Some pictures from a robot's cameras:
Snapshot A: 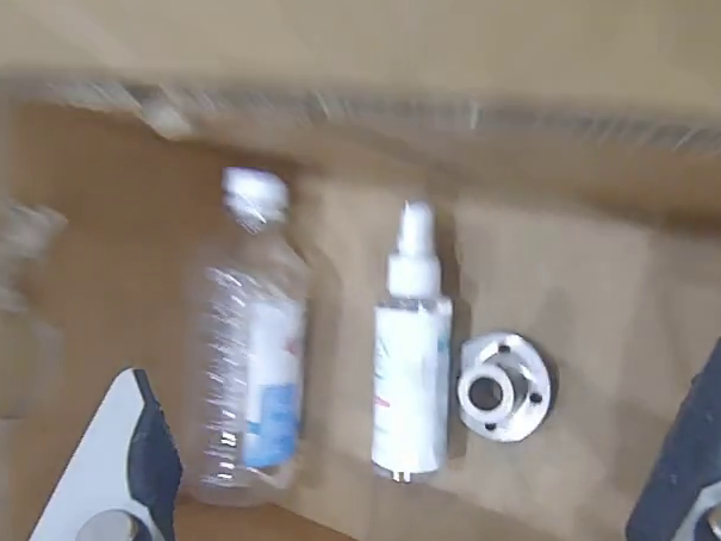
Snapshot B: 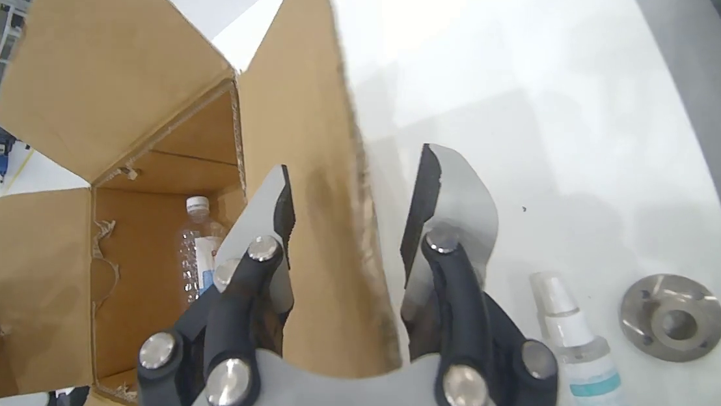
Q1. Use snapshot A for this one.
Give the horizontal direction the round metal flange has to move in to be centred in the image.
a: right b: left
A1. b

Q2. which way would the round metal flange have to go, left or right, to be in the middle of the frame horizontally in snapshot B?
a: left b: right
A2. a

